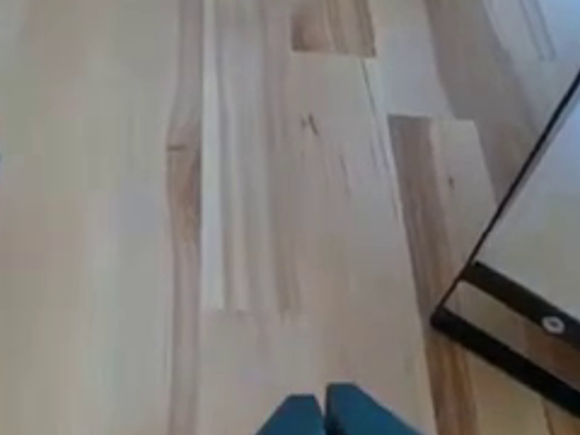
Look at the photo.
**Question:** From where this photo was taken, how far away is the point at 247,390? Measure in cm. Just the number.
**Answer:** 28

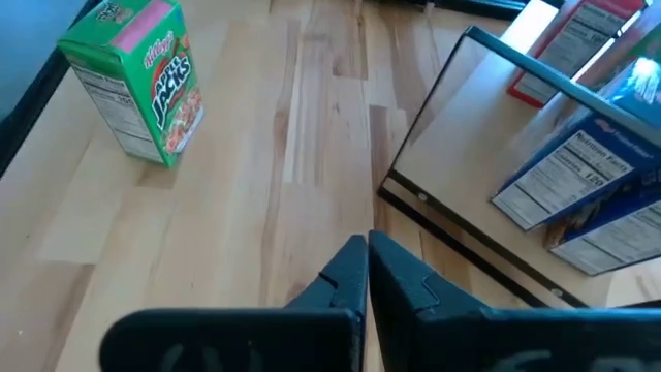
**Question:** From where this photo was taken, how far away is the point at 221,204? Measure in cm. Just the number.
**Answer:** 30

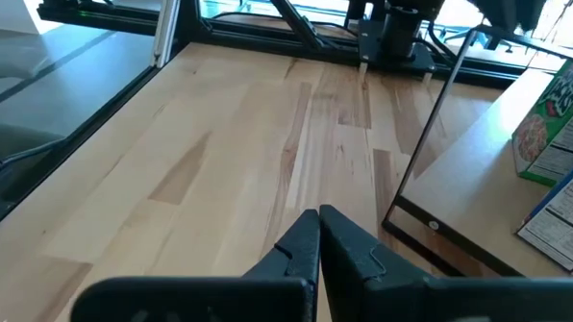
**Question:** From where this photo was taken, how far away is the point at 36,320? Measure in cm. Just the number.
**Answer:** 21

